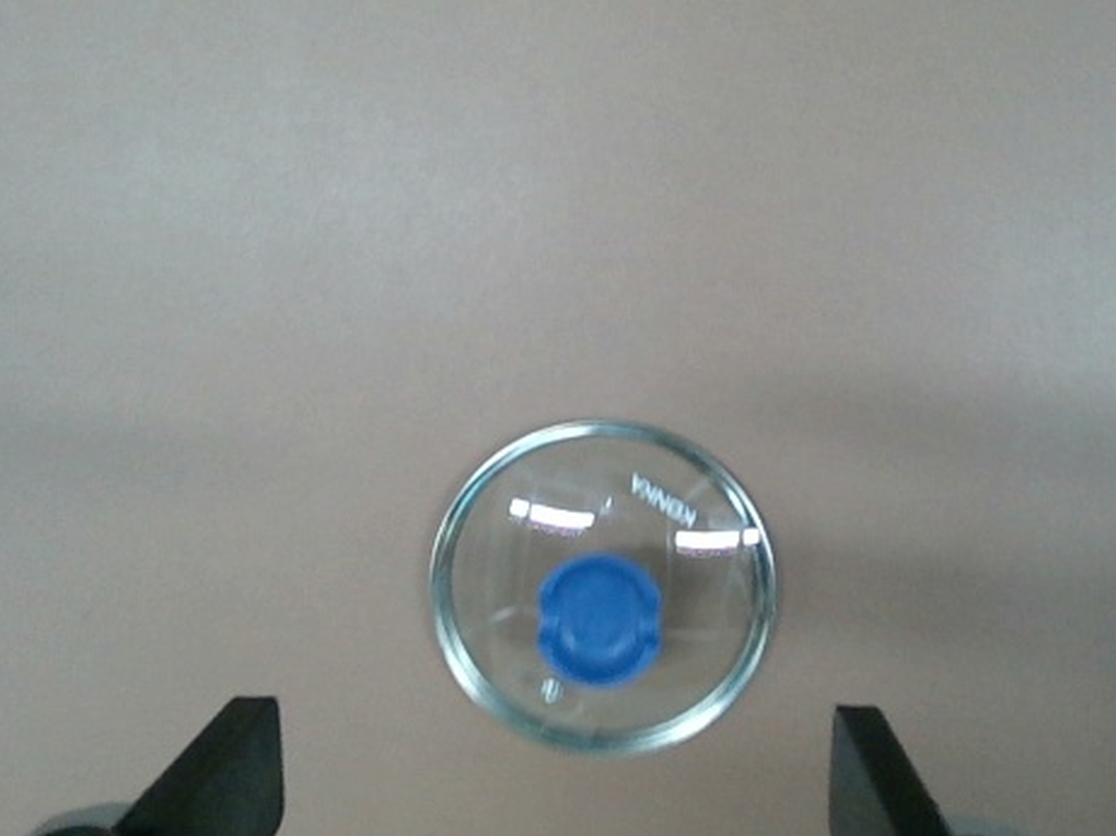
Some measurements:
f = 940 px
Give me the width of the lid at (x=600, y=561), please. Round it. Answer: 17 centimeters
